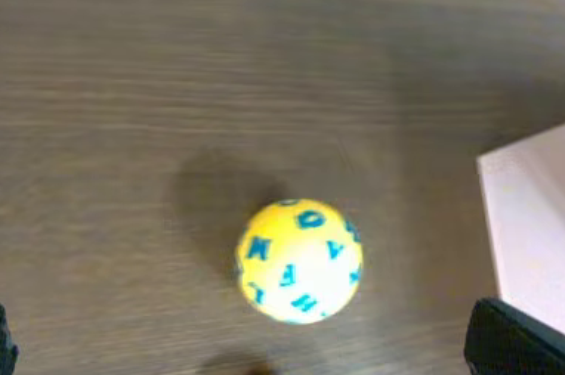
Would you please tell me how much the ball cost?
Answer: I'm sorry, but I can't tell the ball's price from a photo.
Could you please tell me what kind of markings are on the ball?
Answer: Blue letter-like markings
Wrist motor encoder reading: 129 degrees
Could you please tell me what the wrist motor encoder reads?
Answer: 129 degrees
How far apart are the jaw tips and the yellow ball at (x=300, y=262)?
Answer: 5.5 inches
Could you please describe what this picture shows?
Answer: A yellow ball with blue markings rests on a brown, wood-like surface, with part of a pale, straight-edged object at the right and dark gripper tips at the lower edges.
